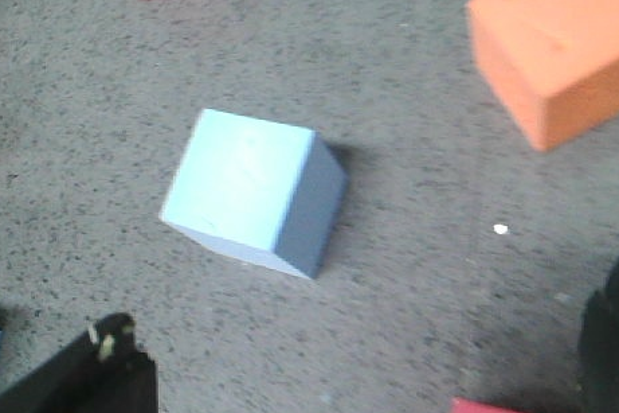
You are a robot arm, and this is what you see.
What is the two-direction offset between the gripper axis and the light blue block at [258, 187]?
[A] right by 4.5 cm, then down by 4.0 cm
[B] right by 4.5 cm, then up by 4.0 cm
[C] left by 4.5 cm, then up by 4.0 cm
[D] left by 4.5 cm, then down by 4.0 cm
[D] left by 4.5 cm, then down by 4.0 cm
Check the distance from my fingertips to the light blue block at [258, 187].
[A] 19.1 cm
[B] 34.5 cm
[A] 19.1 cm
